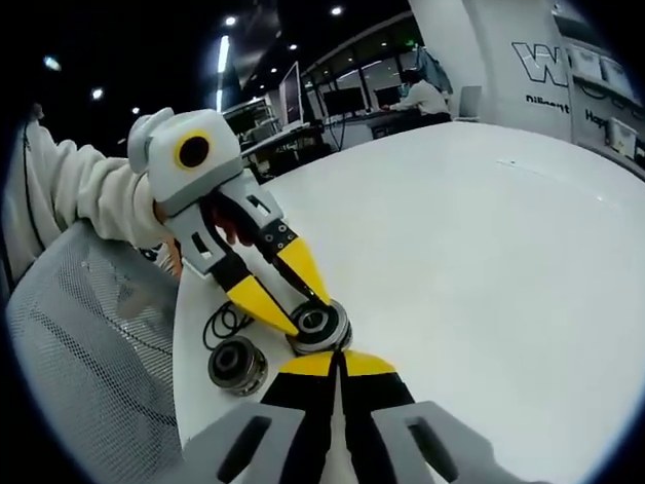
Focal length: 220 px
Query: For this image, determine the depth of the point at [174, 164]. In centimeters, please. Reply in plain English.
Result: The depth at the point at [174, 164] is 11.3 cm.
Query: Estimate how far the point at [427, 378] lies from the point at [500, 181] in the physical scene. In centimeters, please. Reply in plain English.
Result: Straight-line distance, the point at [500, 181] to the point at [427, 378]: 30.6 cm.
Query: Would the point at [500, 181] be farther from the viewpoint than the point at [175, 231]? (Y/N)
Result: Y
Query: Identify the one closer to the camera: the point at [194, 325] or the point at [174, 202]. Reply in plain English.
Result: For the point at [194, 325] versus the point at [174, 202], closer to the camera is the point at [174, 202].
